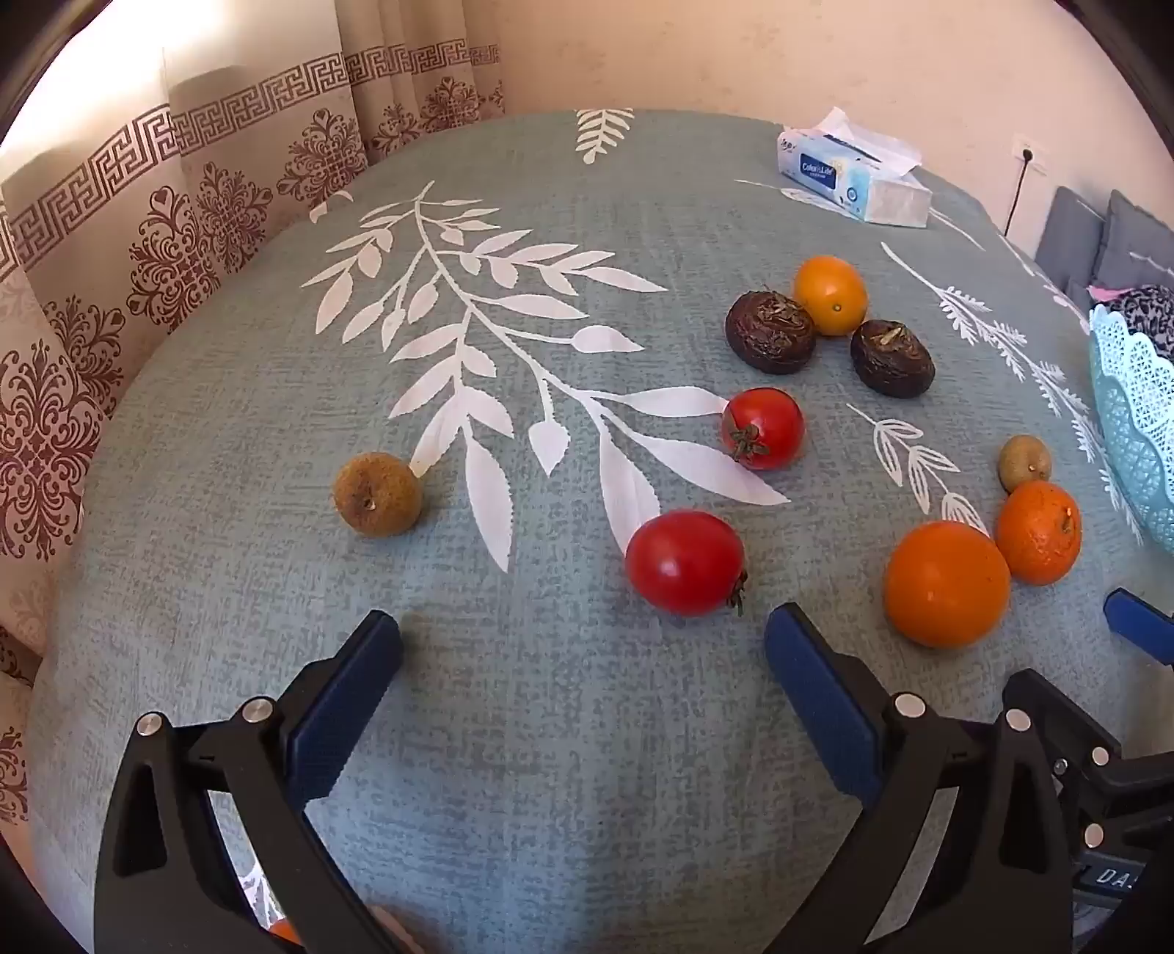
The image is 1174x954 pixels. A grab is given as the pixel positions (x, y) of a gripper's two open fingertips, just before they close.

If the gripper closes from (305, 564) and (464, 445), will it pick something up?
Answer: Yes

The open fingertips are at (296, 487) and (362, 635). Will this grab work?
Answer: No

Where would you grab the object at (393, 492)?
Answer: [[326, 552], [447, 463]]

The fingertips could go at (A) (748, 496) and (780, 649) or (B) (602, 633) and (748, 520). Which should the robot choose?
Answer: B

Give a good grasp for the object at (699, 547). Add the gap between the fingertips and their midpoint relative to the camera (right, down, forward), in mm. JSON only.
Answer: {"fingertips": [[672, 501], [696, 662]], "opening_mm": 46, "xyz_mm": [26, 23, 112]}

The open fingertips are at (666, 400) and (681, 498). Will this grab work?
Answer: No

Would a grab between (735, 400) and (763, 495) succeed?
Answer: Yes

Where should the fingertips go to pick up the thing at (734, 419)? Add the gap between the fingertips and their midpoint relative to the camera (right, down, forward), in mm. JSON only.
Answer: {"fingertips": [[702, 442], [812, 439]], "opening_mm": 40, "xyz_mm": [58, -14, 138]}

